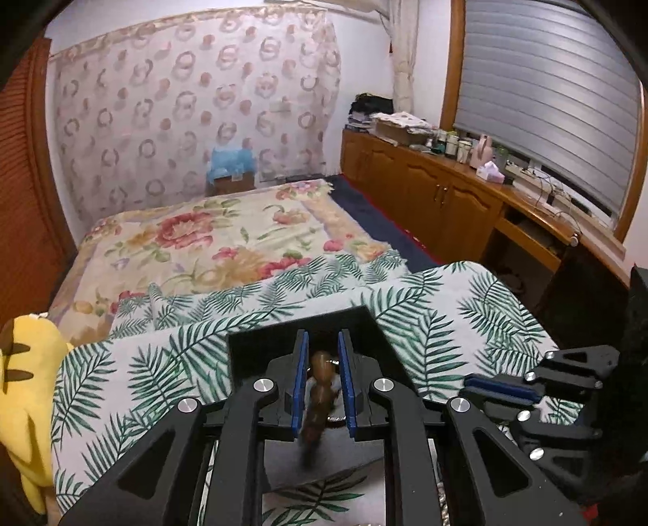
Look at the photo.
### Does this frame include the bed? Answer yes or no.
Yes

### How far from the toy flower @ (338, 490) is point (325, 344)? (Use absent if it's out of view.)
absent

